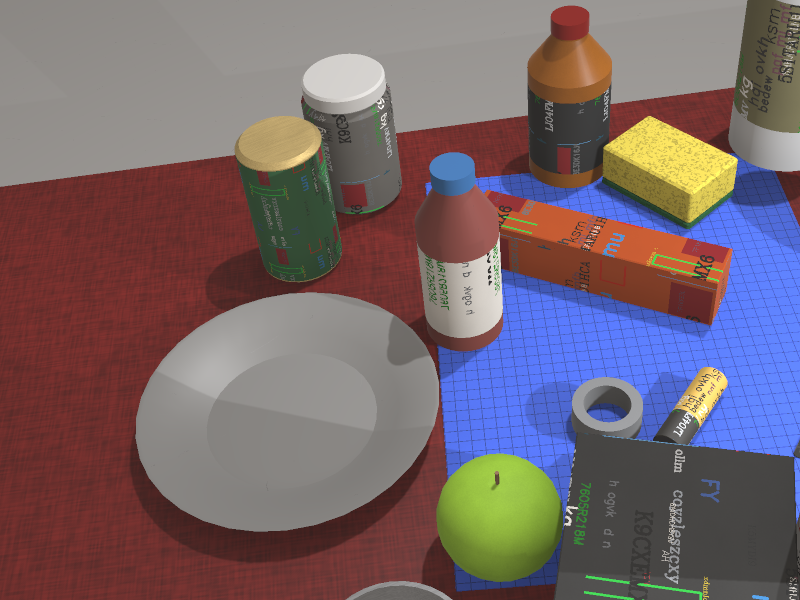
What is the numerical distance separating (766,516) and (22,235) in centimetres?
67.0

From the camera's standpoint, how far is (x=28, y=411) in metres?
0.809

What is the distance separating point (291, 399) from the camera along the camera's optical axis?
787 mm

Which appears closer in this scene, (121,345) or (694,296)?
(694,296)

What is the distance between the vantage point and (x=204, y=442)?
765 mm

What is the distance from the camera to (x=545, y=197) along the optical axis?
0.922 meters

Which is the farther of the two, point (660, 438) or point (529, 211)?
point (529, 211)

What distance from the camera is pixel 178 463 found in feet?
2.438

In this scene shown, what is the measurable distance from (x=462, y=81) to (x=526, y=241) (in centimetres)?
188.8

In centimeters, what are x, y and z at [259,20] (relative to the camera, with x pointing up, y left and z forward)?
(76.0, 38.2, 295.5)

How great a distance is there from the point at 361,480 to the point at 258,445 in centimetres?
8.6

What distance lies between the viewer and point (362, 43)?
2820 millimetres

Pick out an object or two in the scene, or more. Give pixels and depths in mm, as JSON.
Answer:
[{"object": "sponge", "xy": [669, 171], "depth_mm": 869}, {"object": "plate", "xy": [287, 412], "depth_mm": 778}]

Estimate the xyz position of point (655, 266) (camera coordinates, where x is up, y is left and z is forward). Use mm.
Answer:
(24, -185, 787)

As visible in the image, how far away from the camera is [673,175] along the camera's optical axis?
86.5 centimetres

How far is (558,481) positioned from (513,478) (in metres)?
0.089

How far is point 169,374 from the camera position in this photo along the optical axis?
2.608 feet

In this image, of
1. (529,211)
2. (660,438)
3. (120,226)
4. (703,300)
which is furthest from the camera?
(120,226)
